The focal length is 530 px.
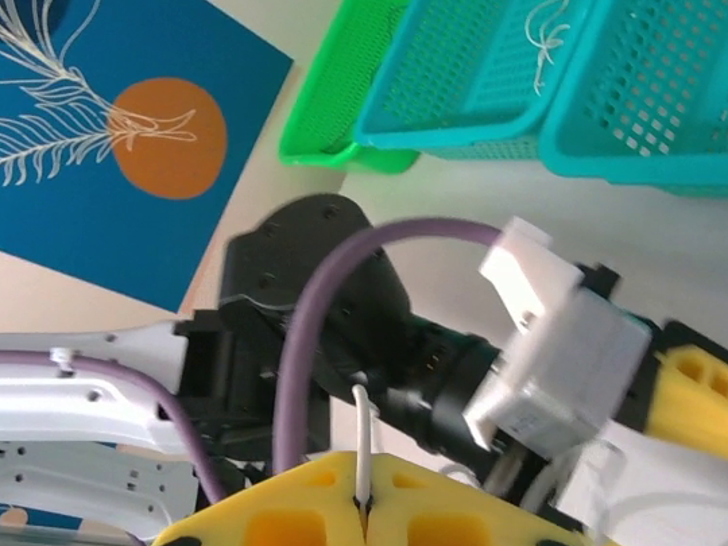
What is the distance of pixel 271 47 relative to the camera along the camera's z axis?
0.771 metres

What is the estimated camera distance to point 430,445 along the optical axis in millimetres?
240

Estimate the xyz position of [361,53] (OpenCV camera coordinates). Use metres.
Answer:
(-0.003, -0.334, 0.814)

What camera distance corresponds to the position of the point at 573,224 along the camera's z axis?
433 millimetres

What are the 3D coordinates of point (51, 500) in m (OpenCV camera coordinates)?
(-0.235, 0.172, 0.389)

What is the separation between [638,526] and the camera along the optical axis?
310 millimetres

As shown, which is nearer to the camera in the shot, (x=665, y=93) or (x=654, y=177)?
(x=654, y=177)

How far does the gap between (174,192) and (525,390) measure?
682mm

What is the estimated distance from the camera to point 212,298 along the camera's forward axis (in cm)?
79.1

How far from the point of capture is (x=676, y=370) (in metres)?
0.204

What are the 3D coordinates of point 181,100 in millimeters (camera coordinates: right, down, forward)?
(-248, -234, 723)

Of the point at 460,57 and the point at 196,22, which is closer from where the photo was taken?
the point at 460,57

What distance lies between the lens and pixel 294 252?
0.208 m

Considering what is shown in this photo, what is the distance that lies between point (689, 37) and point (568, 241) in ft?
0.536

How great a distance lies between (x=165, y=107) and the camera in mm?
713

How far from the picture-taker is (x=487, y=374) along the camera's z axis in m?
0.223

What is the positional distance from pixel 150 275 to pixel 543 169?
1.771 ft

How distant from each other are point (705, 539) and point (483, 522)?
295 mm

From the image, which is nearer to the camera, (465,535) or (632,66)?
(465,535)

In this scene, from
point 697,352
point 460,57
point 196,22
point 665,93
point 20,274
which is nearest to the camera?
point 697,352

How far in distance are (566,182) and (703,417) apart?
11.37 inches

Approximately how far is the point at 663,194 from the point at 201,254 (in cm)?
59.7

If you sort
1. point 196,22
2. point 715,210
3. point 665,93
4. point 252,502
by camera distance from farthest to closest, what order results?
point 196,22 > point 665,93 > point 715,210 > point 252,502
